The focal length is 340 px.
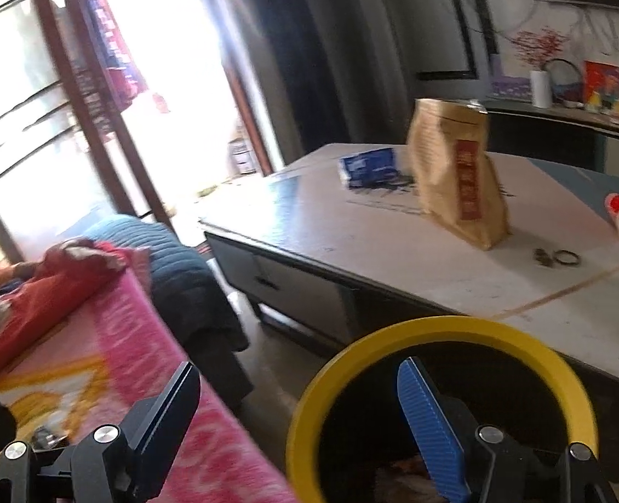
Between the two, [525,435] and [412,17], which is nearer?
[525,435]

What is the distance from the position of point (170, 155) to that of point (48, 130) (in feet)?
3.858

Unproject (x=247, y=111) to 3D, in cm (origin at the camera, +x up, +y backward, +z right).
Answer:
(82.6, -184.0, -35.3)

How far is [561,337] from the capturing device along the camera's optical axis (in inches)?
13.76

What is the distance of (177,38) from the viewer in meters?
1.950

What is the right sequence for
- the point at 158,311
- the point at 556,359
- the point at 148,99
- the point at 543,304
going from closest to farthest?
the point at 556,359, the point at 543,304, the point at 158,311, the point at 148,99

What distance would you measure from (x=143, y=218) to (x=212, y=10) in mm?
1224

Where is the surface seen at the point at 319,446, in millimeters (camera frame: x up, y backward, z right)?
(-167, -256, 10)

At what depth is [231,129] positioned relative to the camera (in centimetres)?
284.7

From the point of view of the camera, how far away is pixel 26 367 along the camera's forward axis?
37.8cm

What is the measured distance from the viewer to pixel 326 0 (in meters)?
1.660

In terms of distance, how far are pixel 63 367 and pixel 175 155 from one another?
7.630 feet

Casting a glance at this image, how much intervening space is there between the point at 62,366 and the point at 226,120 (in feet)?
8.905

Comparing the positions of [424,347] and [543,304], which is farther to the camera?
[543,304]

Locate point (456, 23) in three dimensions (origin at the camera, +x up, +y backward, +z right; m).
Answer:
(1.426, -1.587, 0.904)

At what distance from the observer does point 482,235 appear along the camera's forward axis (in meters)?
0.550

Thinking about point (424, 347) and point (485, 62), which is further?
point (485, 62)

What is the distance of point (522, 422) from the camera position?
278mm

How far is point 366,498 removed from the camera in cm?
33.1

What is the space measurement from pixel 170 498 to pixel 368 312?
488mm

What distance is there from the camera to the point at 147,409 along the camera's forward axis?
79 millimetres

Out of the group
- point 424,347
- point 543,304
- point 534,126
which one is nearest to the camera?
point 424,347

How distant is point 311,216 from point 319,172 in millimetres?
326
